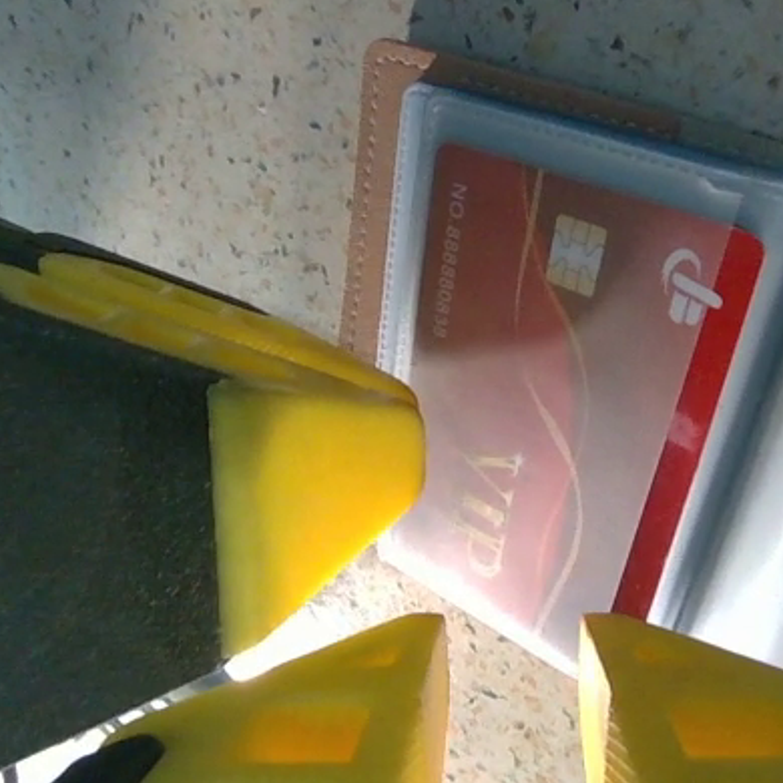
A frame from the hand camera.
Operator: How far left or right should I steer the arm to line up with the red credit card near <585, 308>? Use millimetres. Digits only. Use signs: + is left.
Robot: -11
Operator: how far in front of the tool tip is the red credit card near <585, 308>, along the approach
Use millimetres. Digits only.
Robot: 42
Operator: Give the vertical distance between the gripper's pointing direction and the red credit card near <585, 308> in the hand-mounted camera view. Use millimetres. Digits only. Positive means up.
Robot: 27
